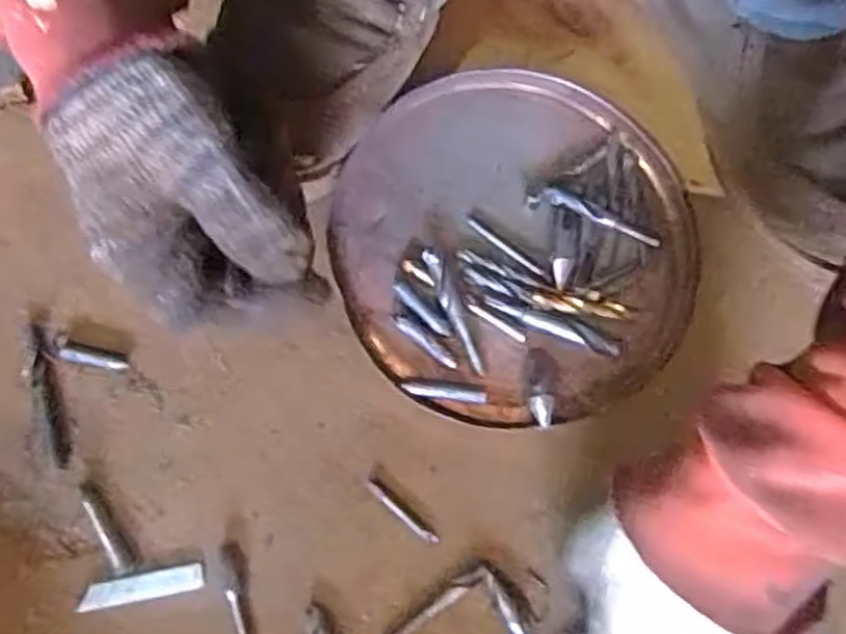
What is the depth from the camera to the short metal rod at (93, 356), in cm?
43.7
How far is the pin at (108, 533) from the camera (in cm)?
41.0
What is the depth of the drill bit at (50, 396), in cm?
43.0
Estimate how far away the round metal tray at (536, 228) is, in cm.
45.9
